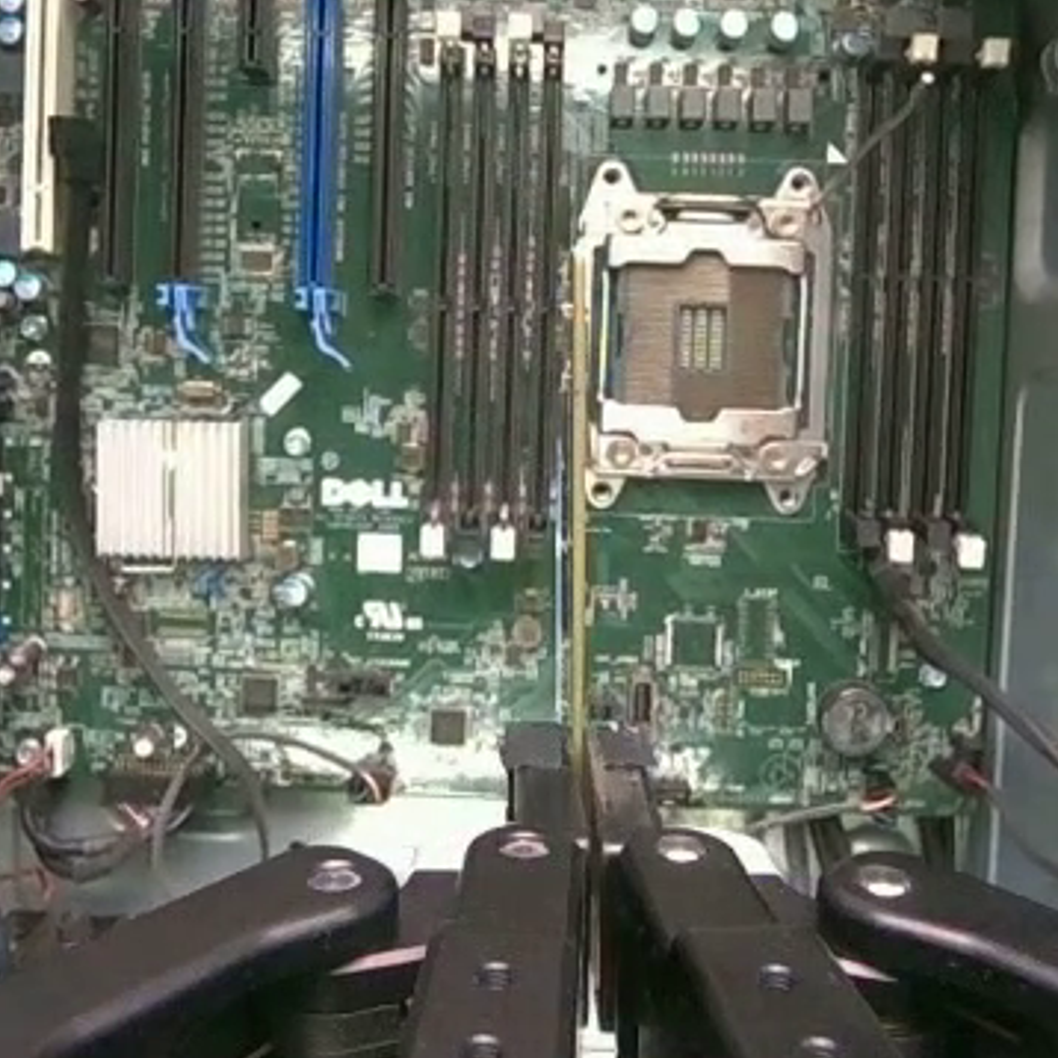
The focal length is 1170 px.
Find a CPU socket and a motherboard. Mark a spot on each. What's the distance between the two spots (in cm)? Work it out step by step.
CPU socket: at (710, 302), depth ≈ 34.9 cm
Motherboard: at (527, 382), depth ≈ 35.1 cm
Gap in the image plane ≈ 6.0 cm
Depth gap = 35.1 - 34.9 = 0.2 cm
Distance = √(gap in the image plane² + depth gap²) = √(6.0² + 0.2²) = 6.0 cm
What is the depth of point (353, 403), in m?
0.356
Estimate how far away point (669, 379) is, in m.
0.349
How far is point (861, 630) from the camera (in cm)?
35.5
